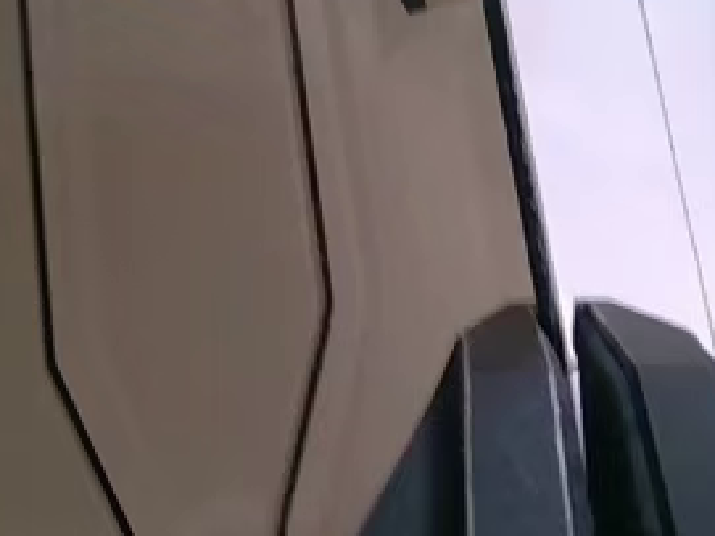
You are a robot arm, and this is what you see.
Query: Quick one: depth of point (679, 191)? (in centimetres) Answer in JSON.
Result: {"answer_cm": 29.9}
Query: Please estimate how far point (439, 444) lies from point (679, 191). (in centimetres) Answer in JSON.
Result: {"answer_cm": 24.4}
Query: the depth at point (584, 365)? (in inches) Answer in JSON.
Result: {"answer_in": 3.1}
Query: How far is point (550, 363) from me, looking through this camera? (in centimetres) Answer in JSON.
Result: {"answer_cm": 8.0}
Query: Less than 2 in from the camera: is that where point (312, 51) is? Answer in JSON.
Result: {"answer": false}
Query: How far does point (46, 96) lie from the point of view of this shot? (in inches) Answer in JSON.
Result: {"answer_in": 5.6}
